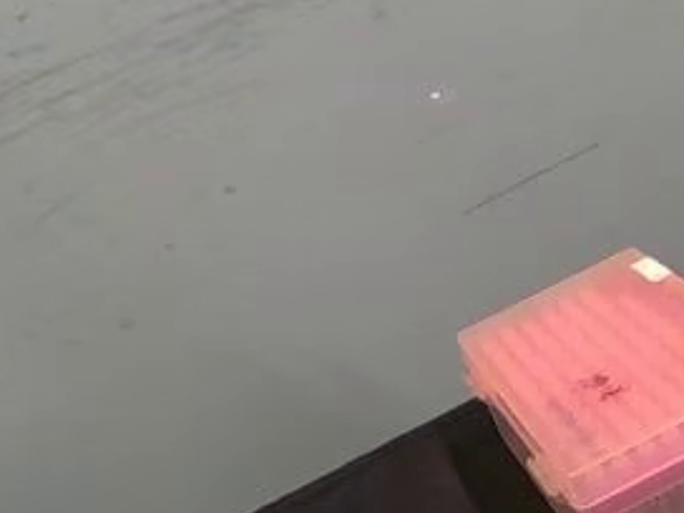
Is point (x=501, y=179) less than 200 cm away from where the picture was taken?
Yes.
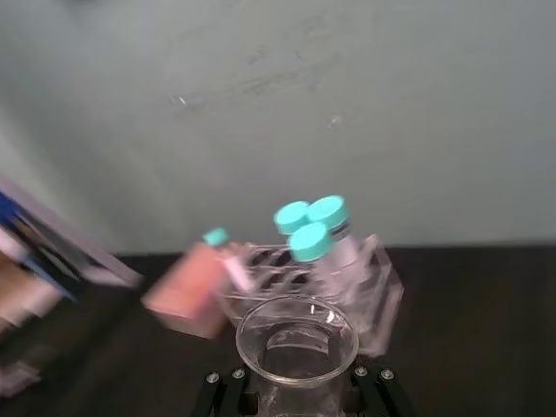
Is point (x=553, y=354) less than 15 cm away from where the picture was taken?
No.
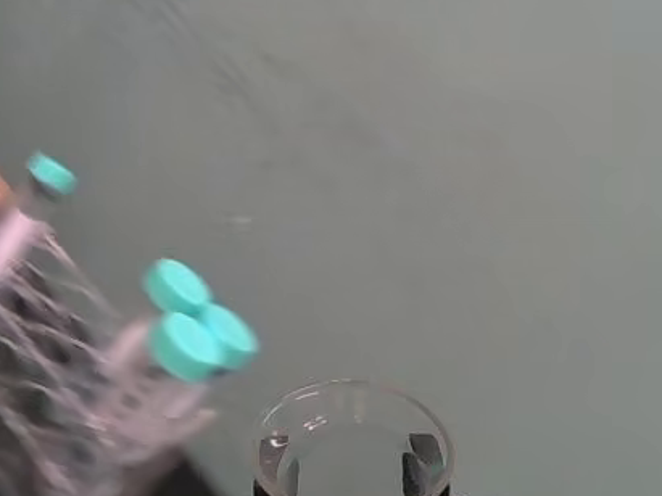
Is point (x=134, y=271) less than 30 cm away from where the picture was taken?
No.
